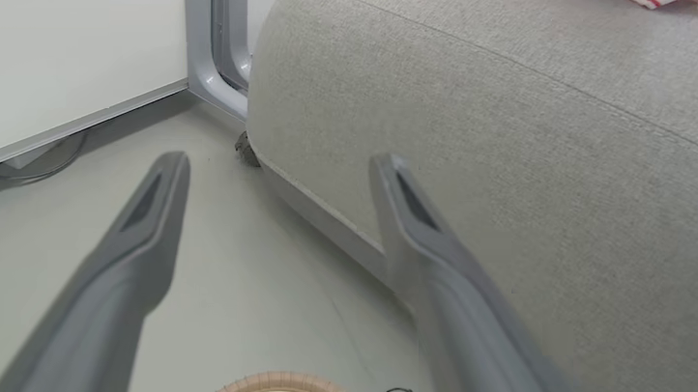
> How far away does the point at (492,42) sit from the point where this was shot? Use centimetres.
35.8 centimetres
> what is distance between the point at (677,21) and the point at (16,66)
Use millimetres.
665 millimetres
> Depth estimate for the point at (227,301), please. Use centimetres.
55.2 centimetres
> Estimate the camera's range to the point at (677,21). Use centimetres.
37.6 centimetres
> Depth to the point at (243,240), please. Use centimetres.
61.9 centimetres
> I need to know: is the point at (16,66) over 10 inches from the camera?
yes
